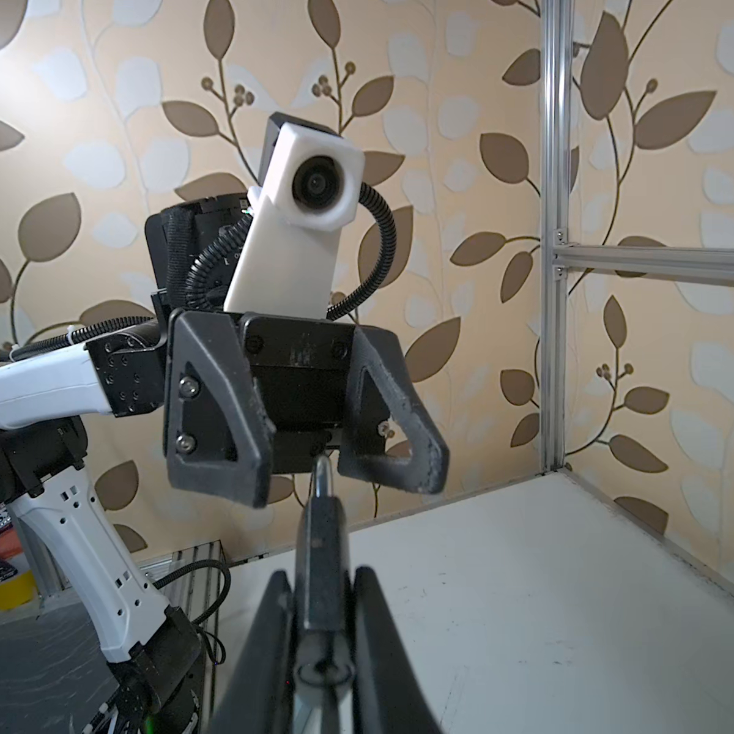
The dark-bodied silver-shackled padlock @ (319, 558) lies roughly 0.5 inches from the fingertips.
